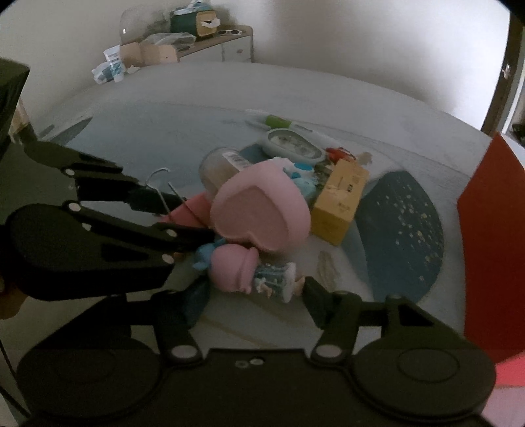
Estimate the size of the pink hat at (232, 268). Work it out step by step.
Actual span ≈ 2.8 cm
Opposite edges: (229, 292), (237, 244)
Span in the image = √((237 − 229)² + (292 − 244)²) = 49 px
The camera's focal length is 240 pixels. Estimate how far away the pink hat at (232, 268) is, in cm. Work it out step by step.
Distance = focal length × actual span / span in the image = 240 × 2.8 / 49 = 13.7 cm
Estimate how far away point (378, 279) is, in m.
0.179
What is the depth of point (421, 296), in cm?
16.7
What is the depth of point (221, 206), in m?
0.145
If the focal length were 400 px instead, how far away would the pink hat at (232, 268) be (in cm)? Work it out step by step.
Distance = focal length × actual span / span in the image = 400 × 2.8 / 49 = 22.9 cm
